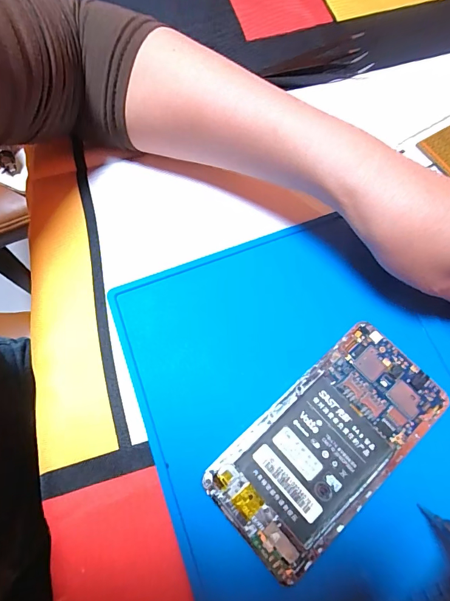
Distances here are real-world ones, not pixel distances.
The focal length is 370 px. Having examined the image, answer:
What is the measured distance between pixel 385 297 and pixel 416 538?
14.1cm

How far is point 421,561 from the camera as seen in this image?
0.19m

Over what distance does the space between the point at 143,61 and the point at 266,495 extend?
262 mm

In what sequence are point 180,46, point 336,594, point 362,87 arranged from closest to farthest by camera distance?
point 336,594
point 180,46
point 362,87

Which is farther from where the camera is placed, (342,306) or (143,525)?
(342,306)

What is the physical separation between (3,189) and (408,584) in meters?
0.76

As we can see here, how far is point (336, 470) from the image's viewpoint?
0.20m

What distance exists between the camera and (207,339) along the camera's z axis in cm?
24.6

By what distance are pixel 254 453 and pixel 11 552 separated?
290 mm

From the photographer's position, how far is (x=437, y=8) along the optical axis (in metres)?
0.35

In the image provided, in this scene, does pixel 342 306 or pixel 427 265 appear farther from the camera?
pixel 342 306

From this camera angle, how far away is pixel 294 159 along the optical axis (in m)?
0.20

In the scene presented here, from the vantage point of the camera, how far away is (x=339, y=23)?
343mm

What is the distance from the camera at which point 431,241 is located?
18.2cm

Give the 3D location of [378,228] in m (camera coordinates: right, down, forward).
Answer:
(0.080, -0.037, 0.192)

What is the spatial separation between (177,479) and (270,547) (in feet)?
0.20

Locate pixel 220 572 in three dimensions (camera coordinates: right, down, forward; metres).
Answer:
(-0.003, 0.144, 0.192)

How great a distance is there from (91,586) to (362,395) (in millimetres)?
180

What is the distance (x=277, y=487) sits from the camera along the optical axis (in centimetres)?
20.2

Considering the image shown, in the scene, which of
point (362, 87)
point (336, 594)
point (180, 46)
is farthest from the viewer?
point (362, 87)

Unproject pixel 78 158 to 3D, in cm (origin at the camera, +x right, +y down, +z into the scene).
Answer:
(-11.5, -11.1, 28.8)

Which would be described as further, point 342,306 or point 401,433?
point 342,306

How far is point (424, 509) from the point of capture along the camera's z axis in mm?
202
